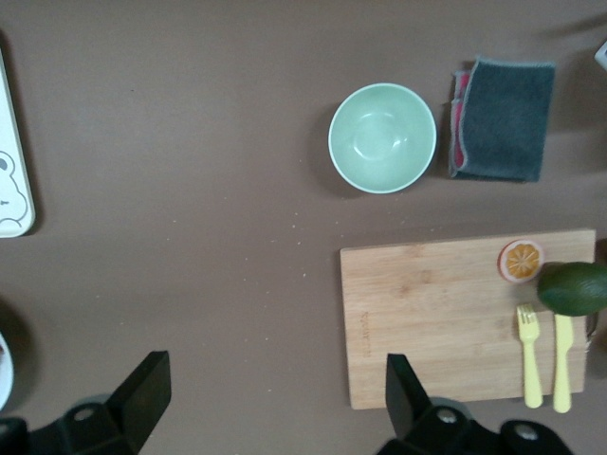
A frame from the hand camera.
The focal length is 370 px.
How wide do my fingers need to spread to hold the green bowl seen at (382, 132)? About 4.7in.
